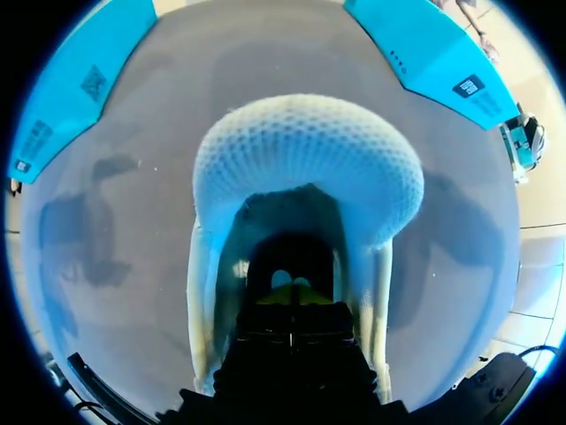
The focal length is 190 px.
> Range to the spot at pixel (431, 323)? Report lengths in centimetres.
about 16.2 centimetres
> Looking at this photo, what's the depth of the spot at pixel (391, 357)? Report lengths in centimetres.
about 14.9 centimetres
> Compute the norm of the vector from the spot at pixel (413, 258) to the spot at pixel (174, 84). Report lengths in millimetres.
about 308 millimetres
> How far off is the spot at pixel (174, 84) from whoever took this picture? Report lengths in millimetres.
about 127 millimetres
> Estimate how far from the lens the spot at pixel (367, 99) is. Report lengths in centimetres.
about 16.4 centimetres
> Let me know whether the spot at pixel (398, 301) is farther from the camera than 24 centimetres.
no
